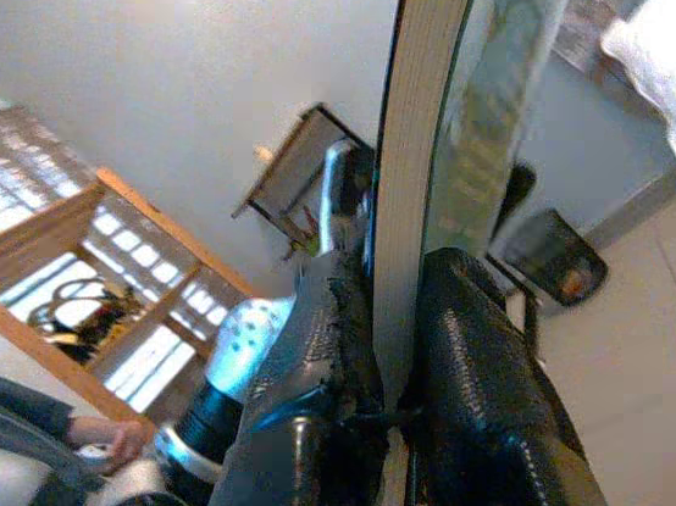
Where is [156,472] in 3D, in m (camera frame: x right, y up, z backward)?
(-0.117, -0.142, -0.328)

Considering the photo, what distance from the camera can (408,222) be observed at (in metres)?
0.071

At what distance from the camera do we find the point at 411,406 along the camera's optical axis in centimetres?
7.4

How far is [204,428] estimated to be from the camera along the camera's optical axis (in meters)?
0.330

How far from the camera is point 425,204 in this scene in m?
0.070

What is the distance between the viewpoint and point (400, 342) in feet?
0.252

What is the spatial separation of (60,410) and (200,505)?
839 mm

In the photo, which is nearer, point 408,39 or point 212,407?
point 408,39

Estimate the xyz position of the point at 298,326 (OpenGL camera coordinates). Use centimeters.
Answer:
(-0.5, -1.0, -6.9)

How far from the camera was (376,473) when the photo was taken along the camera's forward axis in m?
0.065

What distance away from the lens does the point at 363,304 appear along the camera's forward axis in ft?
0.245

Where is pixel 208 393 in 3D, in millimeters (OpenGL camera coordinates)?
(-87, -94, -338)

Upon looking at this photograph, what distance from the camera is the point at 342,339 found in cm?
6.7

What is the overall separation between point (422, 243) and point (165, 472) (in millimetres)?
318

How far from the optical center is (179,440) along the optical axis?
1.088 feet

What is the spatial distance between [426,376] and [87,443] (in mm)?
1113

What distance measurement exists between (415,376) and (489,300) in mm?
16

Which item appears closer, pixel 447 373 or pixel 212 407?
pixel 447 373
